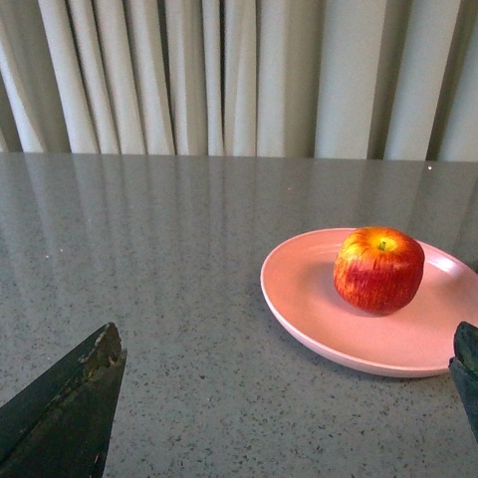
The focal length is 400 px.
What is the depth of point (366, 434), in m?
0.243
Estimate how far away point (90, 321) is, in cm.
33.3
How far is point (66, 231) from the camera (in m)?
0.473
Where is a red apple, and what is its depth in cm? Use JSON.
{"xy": [379, 269], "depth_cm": 30.0}
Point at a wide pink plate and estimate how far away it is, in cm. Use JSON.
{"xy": [305, 290], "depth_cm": 36.4}
